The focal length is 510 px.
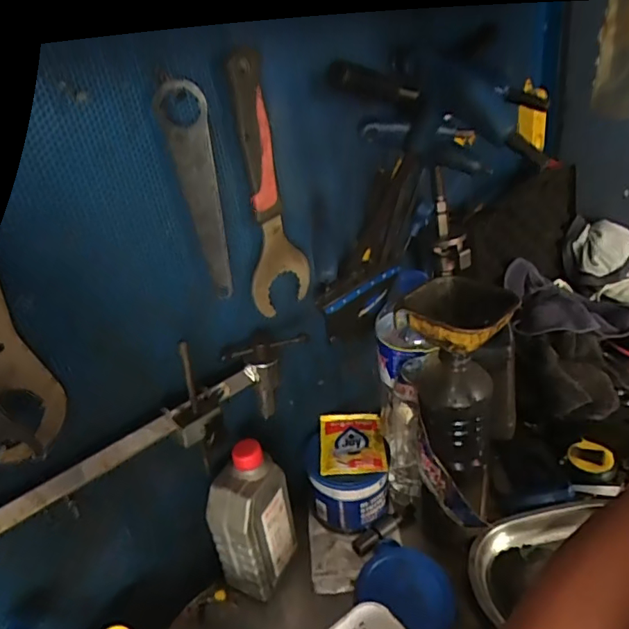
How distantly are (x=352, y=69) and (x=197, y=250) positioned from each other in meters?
0.227

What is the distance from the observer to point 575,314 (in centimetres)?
74.2

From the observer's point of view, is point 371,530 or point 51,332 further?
point 371,530

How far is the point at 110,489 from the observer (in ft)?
1.544

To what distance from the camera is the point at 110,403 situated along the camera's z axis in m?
0.463

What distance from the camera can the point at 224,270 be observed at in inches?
18.39

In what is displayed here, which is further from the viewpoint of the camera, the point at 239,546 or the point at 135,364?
the point at 239,546

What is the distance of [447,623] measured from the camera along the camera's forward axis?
521 mm

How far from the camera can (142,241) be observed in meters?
0.449

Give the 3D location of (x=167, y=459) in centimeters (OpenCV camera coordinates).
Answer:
(-14.5, 14.3, 50.2)

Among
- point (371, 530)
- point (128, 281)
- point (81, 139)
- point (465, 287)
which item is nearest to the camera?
point (81, 139)

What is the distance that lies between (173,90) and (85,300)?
0.648ft

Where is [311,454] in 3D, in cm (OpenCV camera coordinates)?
(-0.4, 16.9, 61.6)

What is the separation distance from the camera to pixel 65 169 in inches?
16.44

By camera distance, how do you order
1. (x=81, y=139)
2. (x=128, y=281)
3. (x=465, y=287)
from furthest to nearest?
(x=465, y=287)
(x=128, y=281)
(x=81, y=139)

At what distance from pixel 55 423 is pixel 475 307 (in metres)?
0.387

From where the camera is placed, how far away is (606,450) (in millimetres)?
658

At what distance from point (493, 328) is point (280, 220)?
0.226 m

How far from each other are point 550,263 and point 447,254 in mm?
330

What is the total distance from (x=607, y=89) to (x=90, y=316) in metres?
0.553

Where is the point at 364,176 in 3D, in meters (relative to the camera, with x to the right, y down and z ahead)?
(0.051, -0.142, 0.525)

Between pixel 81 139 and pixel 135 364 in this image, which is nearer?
pixel 81 139

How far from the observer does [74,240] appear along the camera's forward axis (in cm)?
43.9
